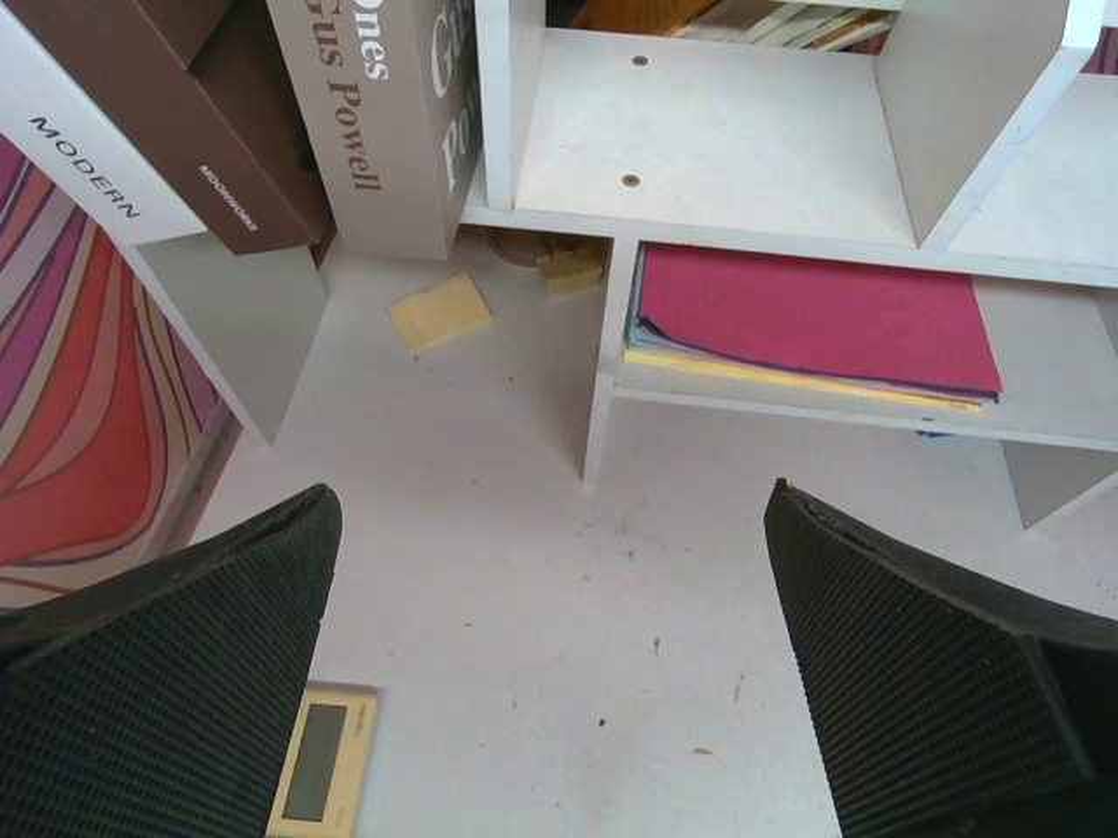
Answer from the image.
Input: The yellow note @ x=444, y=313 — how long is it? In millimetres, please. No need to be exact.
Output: 74
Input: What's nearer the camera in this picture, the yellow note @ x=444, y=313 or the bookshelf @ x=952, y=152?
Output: bookshelf
